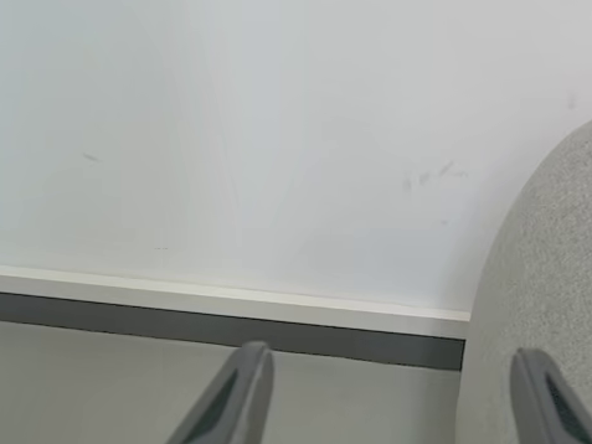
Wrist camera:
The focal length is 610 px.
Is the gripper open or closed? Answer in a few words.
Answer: It is open.
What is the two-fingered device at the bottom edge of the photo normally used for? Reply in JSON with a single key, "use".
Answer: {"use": "grasping and holding objects"}
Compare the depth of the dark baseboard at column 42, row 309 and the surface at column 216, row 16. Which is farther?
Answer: dark baseboard at column 42, row 309
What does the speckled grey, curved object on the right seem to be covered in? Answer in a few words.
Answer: Woven fabric or felt
